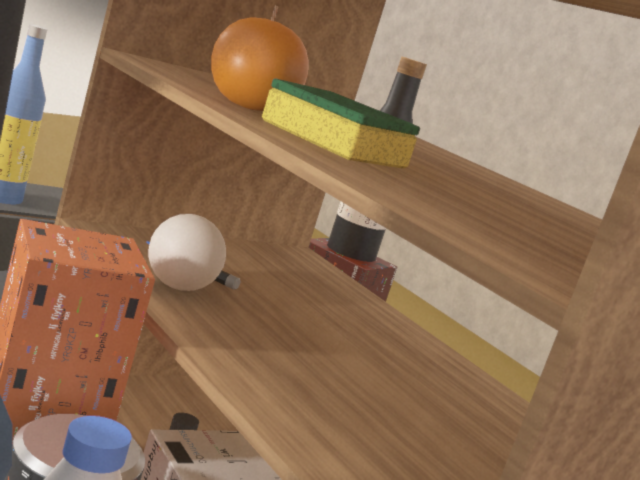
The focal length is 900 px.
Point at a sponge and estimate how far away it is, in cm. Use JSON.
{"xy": [340, 124], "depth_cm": 53.4}
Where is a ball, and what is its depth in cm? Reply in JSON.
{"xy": [187, 252], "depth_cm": 63.6}
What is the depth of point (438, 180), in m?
0.565
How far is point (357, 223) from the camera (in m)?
1.013
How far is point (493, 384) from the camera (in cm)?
67.8
